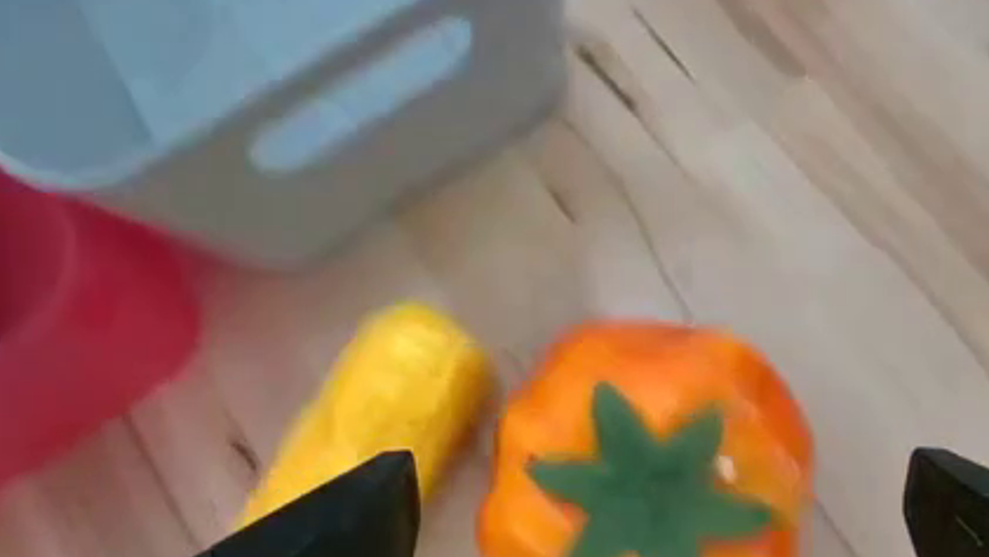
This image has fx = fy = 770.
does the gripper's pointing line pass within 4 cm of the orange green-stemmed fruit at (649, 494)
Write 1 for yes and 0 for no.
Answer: 1
